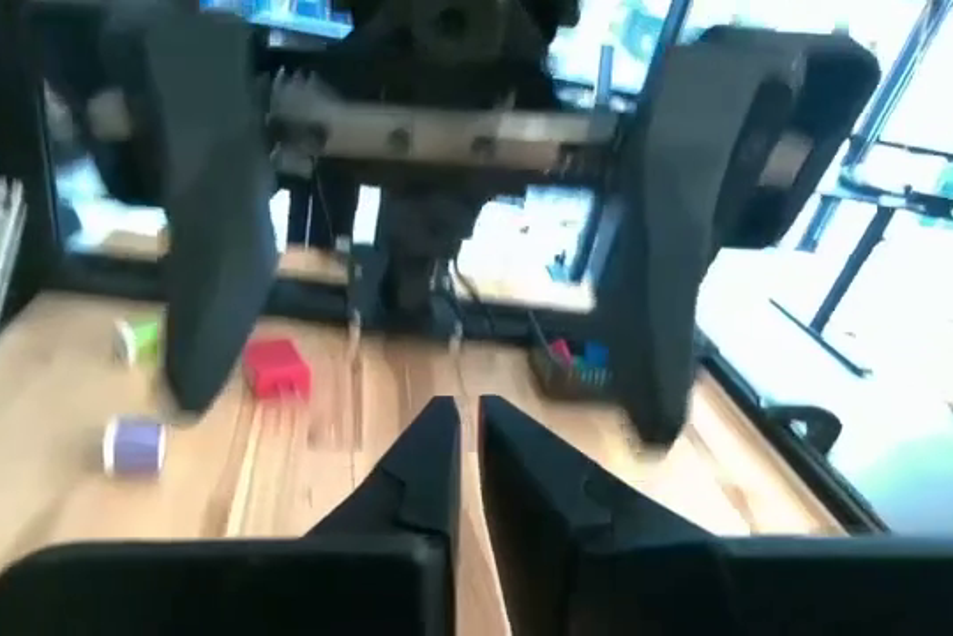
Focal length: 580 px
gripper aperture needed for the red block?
0.054m
